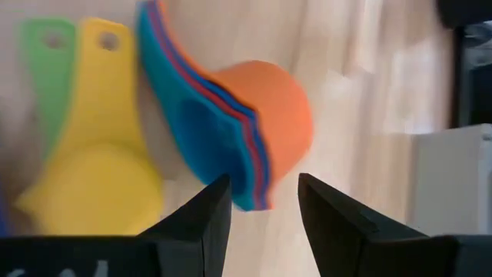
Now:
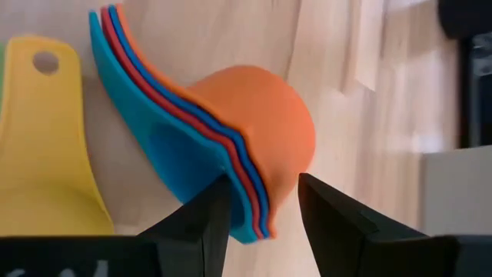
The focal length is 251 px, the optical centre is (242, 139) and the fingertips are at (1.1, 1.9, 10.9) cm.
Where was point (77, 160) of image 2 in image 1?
[127, 120]
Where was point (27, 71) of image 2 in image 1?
[94, 46]
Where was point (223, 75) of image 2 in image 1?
[242, 67]
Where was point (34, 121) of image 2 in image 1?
[99, 88]
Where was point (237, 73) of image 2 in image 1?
[253, 67]
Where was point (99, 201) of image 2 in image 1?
[147, 156]
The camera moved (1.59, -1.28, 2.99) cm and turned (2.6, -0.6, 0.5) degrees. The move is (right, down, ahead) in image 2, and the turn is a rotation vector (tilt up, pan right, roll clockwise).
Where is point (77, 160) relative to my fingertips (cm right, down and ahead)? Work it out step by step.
Same point in image 1: (127, 120)
Lens distortion: small
Corrected for the turn = (127, 120) rotated by (-2.6, 0.6, -0.5) degrees = (130, 132)
Shift in x = 130 - 77 = 53 px
Pixels from centre = 130 - 242 = -112 px
Depth = (focal length × move right - pixels from centre × move ahead) / shift = (251 × 1.59 - (-112) × 2.99) / 53 = (399.09 - (-334.88)) / 53 = 733.97 / 53 = 13.8 cm
Right of the camera = (x - centre x) × depth / focal length = (77 - 242) × 13.8 / 251 = -9.1 cm
Down from the camera = (y - centre y) × depth / focal length = (160 - 139) × 13.8 / 251 = 1.2 cm
From the fingertips = (right, down, depth) - fingertips = (-9.1, 1.2, 13.8) - (1.1, 1.9, 10.9) = (-10.2, -0.7, 2.9) cm
Between the fingers? no
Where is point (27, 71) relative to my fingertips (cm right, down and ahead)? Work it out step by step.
Same point in image 1: (94, 46)
Lens distortion: small
Corrected for the turn = (94, 46) rotated by (-2.6, 0.6, -0.5) degrees = (99, 61)
Shift in x = 99 - 27 = 72 px
Pixels from centre = 99 - 242 = -143 px
Depth = (focal length × move right - pixels from centre × move ahead) / shift = (251 × 1.59 - (-143) × 2.99) / 72 = (399.09 - (-427.57)) / 72 = 826.66 / 72 = 11.5 cm
Right of the camera ≈ -10.0 cm
Down from the camera ≈ -3.2 cm
From the fingertips = (right, down, depth) - fingertips = (-10.0, -3.2, 11.5) - (1.1, 1.9, 10.9) = (-11.1, -5.1, 0.6) cm
Between the fingers? no
